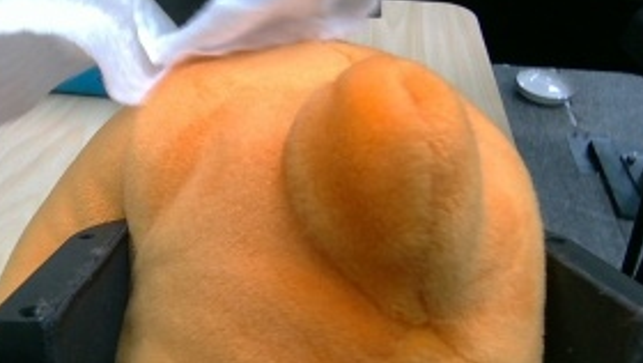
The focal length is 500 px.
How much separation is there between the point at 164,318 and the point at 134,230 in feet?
0.053

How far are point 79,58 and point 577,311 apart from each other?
9.3 centimetres

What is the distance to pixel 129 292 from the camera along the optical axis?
0.252 ft

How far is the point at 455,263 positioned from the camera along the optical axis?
0.061m

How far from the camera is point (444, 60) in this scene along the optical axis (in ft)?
1.129

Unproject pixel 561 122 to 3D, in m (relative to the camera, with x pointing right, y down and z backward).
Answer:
(0.649, -0.156, -1.447)

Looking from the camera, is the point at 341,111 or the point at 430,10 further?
the point at 430,10

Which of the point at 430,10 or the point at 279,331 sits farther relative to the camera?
the point at 430,10

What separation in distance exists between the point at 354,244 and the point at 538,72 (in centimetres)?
168.8

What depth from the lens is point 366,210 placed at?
0.199 ft

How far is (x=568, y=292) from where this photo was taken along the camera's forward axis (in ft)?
0.251

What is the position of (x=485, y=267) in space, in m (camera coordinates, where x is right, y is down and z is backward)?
(0.021, 0.011, -0.066)

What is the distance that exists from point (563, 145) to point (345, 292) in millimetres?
1441

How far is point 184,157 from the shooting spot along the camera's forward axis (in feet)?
0.245

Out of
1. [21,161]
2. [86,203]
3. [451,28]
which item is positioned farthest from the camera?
[451,28]

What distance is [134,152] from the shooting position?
77mm

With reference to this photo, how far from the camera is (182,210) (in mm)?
72

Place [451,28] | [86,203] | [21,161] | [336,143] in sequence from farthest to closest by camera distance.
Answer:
[451,28], [21,161], [86,203], [336,143]

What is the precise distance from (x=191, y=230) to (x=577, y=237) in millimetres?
1194

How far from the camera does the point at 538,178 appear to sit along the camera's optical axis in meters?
1.261

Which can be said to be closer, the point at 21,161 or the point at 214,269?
the point at 214,269

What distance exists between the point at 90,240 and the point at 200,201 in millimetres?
21

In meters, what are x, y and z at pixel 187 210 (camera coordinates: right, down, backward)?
(-0.020, 0.004, -0.072)
